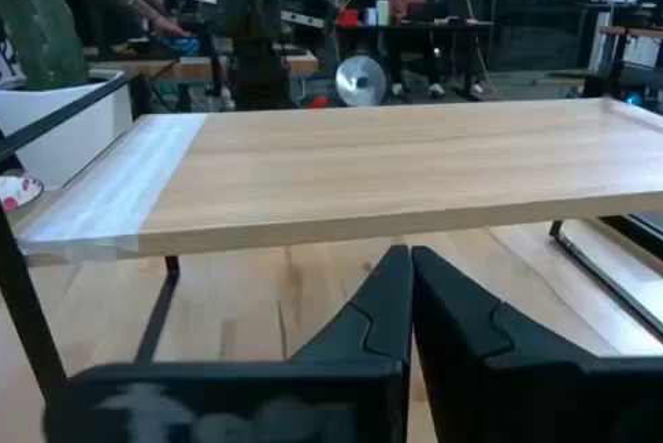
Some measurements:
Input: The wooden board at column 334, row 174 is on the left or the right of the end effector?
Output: Easy: left.
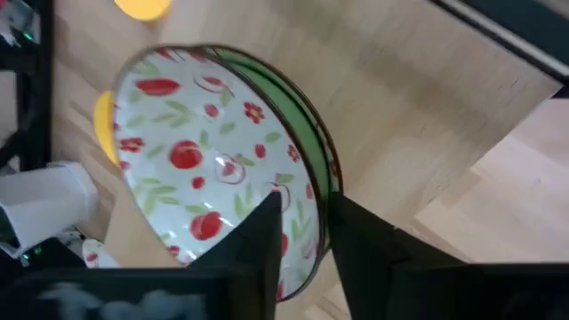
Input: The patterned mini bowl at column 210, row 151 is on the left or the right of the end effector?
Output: Easy: left.
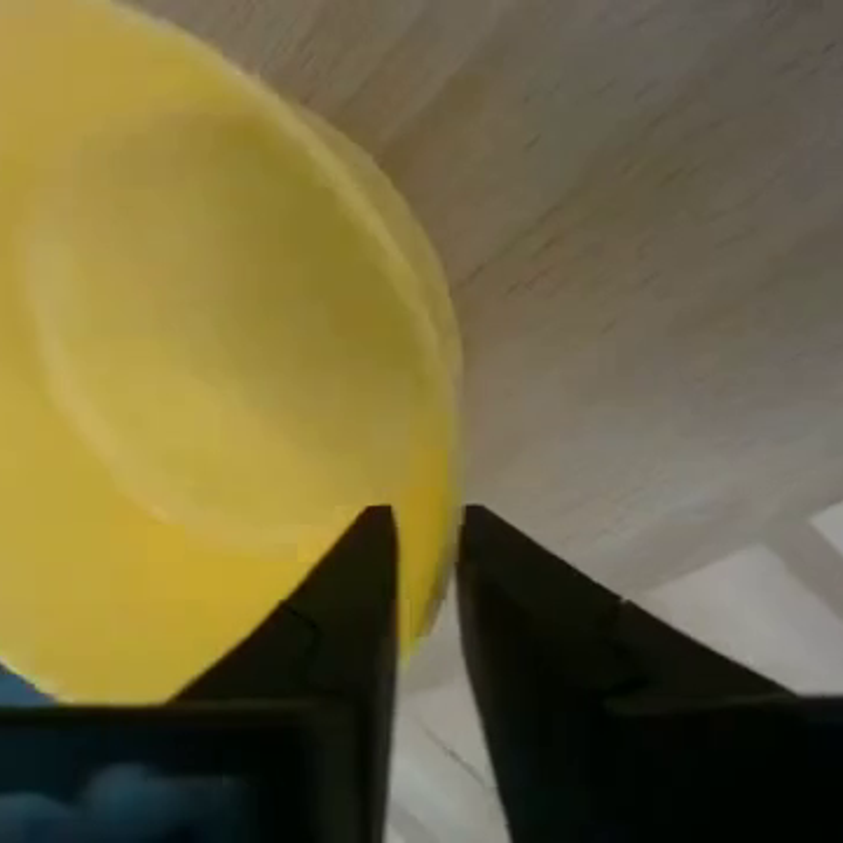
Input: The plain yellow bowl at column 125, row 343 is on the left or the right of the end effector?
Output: Easy: left.
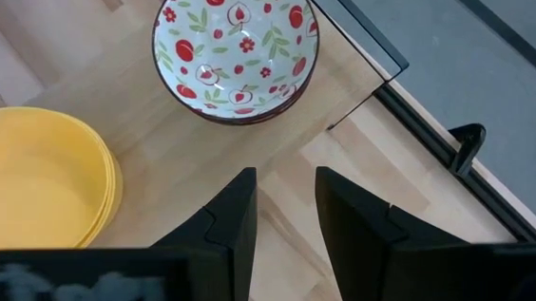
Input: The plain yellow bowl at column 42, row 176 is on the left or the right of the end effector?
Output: Easy: left.
